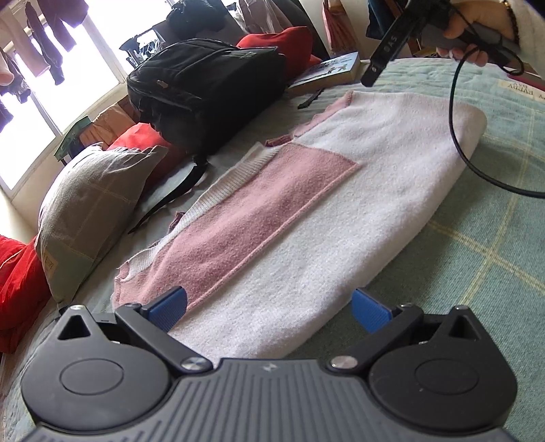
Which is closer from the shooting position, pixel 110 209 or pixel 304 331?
pixel 304 331

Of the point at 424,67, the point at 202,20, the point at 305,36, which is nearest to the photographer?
the point at 424,67

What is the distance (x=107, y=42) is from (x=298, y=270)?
2682mm

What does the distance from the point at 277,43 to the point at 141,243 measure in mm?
774

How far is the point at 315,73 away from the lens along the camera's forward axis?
0.633 metres

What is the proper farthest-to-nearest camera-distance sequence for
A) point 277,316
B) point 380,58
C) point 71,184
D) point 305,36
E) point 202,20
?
1. point 202,20
2. point 305,36
3. point 71,184
4. point 380,58
5. point 277,316

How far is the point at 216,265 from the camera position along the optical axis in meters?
0.231

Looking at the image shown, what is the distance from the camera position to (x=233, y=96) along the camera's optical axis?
0.484m

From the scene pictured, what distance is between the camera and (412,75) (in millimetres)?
408

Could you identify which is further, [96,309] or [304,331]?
[96,309]

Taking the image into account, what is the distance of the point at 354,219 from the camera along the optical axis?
0.197 m

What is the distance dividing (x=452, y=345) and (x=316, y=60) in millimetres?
1133

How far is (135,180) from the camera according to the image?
49.9 cm

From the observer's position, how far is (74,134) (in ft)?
4.018

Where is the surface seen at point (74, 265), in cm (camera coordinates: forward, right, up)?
(43.5, -43.3, -7.8)

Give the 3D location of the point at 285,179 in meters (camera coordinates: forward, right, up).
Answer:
(0.274, 0.017, 0.056)

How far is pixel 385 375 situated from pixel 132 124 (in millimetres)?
1813

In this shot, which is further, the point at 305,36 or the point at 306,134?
the point at 305,36

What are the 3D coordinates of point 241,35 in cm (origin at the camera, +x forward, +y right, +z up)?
(147.9, -21.1, 144.8)

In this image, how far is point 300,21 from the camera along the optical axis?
1428 mm

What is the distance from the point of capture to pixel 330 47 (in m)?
1.662

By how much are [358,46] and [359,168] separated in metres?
1.971

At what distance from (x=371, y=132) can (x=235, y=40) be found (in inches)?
70.88
